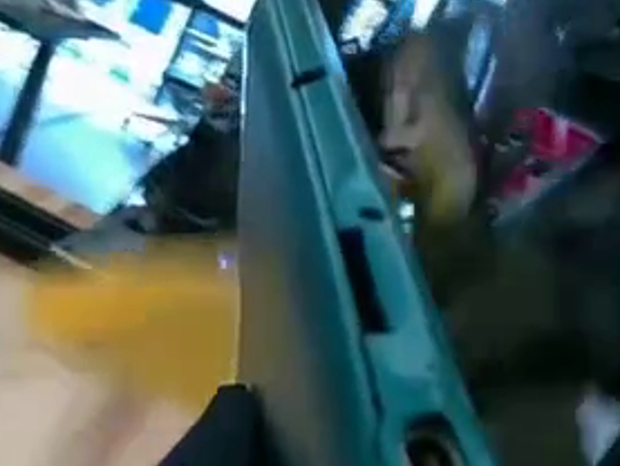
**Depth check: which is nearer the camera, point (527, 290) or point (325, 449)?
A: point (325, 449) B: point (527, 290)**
A

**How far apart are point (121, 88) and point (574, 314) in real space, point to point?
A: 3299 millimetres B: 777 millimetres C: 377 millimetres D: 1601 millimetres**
A

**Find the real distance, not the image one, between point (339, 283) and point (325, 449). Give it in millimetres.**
17 millimetres.

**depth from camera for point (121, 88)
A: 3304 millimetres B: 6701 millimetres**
A

